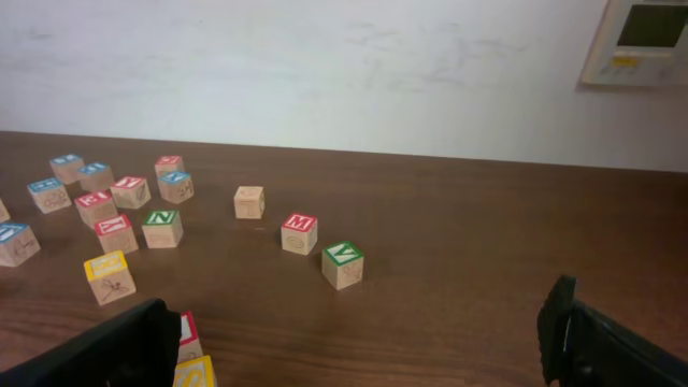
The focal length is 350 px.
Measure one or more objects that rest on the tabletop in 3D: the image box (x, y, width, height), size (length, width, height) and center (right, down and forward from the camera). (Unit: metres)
1. wooden alphabet block: [321, 242, 43, 48]; [0.031, 0.030, 0.031]; [-0.002, 0.072, 0.343] m

